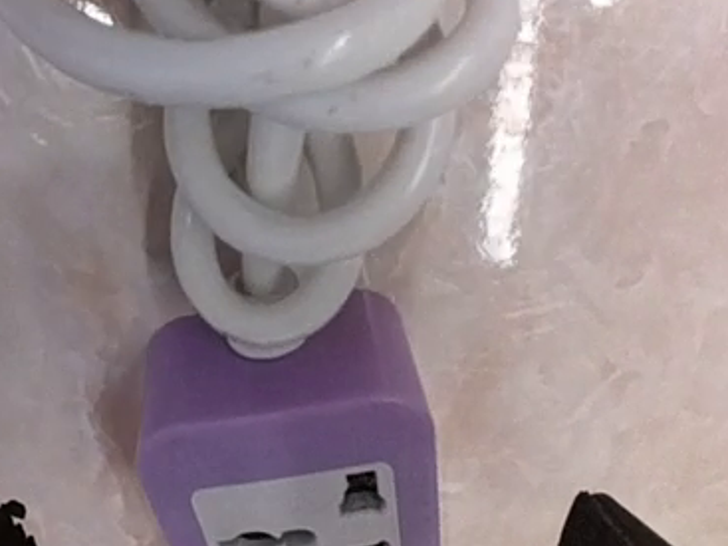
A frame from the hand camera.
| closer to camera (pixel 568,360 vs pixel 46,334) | Pixel 46,334. |
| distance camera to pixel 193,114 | 9.0 cm. |
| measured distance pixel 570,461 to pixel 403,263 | 7.5 cm. |
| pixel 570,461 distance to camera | 16.5 cm. |
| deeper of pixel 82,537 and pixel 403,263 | Pixel 82,537. |
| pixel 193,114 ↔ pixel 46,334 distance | 6.4 cm. |
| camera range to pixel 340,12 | 6.6 cm. |
